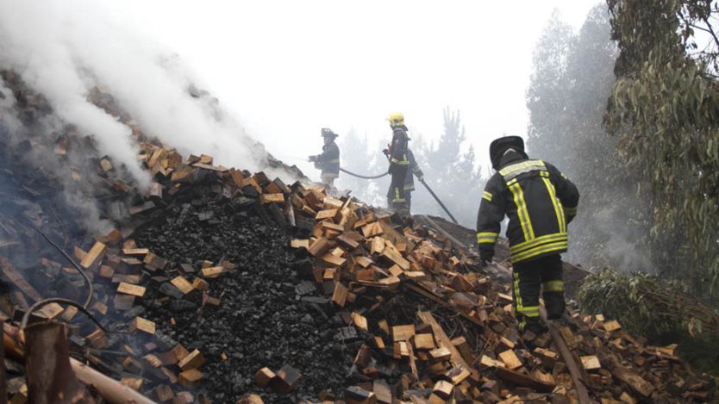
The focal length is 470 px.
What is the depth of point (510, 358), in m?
3.441
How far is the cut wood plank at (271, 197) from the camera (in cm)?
418.4
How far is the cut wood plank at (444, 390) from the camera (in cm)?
300.8
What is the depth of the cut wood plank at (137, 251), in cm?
333.4
